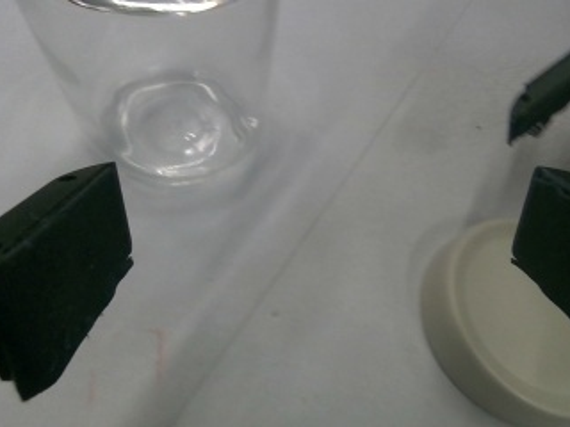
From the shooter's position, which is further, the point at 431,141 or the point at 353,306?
the point at 431,141

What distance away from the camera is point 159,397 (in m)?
0.136

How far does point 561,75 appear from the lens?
150mm

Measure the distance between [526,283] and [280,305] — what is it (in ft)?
0.333

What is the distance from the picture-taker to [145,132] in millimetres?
192

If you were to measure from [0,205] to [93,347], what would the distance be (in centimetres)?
7.5

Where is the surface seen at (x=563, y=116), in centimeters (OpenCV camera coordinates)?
(17.9, -6.3, 24.1)

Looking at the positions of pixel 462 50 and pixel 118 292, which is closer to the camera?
pixel 118 292

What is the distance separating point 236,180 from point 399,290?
0.090 meters

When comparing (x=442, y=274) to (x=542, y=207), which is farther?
(x=442, y=274)

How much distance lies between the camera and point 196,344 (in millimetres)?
147

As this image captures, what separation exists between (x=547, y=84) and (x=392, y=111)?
8.2 cm

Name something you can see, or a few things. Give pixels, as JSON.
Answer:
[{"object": "empty glass jar", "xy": [161, 98]}]

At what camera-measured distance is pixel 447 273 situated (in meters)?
0.153

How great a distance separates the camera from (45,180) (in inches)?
6.80

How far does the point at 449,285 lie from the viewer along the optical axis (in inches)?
5.89

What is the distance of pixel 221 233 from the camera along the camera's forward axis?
6.72 inches

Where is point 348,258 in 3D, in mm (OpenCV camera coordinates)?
(28, 20, 172)
